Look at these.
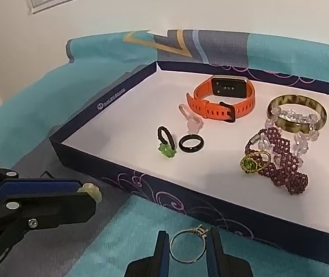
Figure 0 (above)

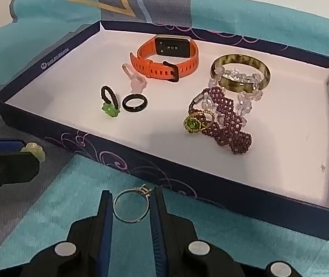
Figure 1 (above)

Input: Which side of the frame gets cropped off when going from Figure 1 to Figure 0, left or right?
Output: Right.
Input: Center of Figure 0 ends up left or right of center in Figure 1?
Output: Left.
